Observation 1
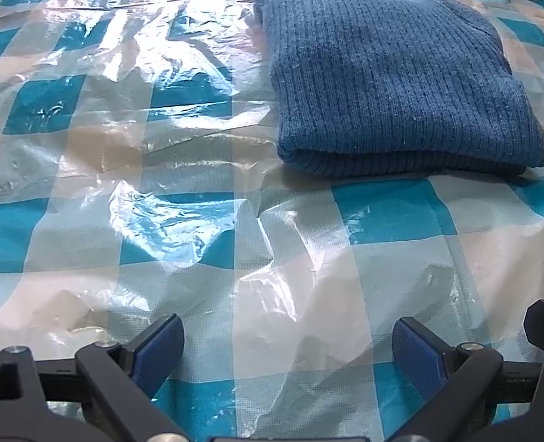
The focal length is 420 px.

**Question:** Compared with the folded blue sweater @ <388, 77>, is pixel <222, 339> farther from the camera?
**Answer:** no

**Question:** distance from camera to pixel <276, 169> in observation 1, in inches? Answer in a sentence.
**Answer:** I'd estimate 9.4 in.

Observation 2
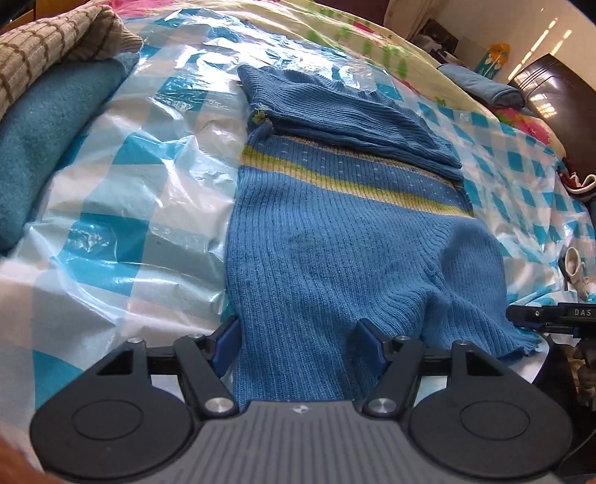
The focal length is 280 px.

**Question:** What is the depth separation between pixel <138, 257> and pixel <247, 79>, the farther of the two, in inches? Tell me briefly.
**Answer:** 5.2 in behind.

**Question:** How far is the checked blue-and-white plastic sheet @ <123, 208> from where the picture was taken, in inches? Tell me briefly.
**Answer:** About 6.1 in.

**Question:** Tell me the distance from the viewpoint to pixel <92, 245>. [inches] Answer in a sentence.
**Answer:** The depth is 5.3 in.

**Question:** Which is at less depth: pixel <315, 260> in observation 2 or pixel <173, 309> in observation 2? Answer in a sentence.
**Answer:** Pixel <173, 309> in observation 2 is in front.

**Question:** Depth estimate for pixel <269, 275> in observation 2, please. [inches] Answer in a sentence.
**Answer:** It's about 6.6 in away.

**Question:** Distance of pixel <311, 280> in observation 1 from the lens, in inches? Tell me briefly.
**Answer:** Close to 7.0 in.

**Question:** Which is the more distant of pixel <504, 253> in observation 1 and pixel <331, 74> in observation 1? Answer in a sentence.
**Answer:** Pixel <331, 74> in observation 1 lies farther out.

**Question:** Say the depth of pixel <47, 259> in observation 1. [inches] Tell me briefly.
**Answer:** Approximately 7.4 in.

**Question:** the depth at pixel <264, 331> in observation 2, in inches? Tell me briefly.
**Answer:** About 5.9 in.

